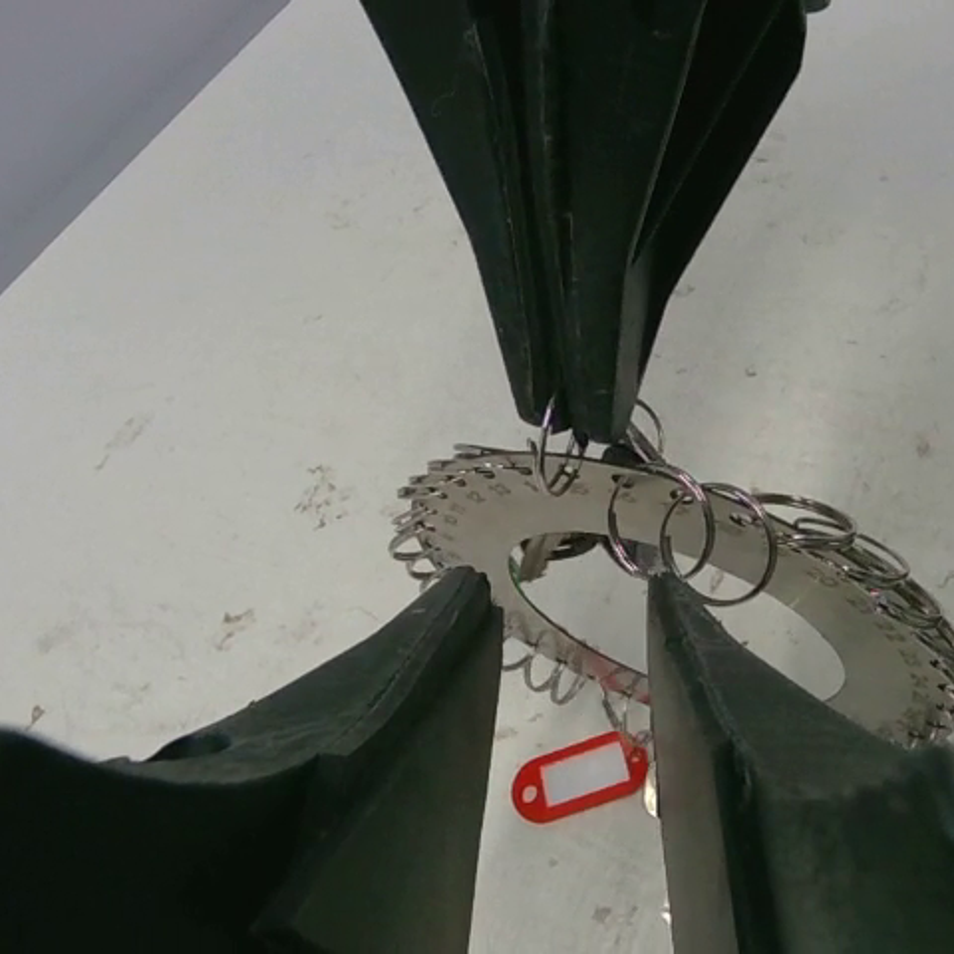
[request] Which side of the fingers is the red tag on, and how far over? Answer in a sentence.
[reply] I'd say 0.003 metres right.
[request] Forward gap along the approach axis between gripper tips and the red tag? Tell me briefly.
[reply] Close to 0.030 metres.
